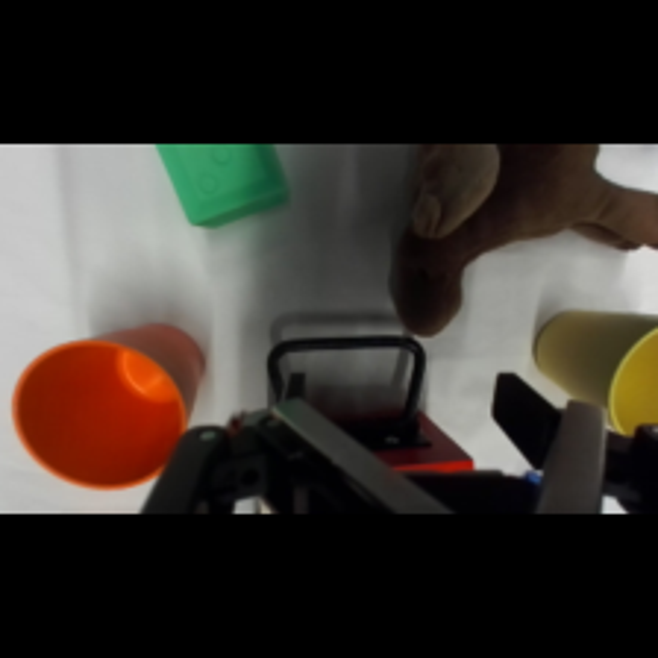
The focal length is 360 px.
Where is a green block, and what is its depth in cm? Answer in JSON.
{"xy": [224, 180], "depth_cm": 18.5}
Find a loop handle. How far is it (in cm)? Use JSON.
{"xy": [348, 374], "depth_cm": 26.8}
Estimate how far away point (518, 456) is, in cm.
29.7
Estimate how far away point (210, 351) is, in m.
0.25
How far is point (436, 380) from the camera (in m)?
0.28
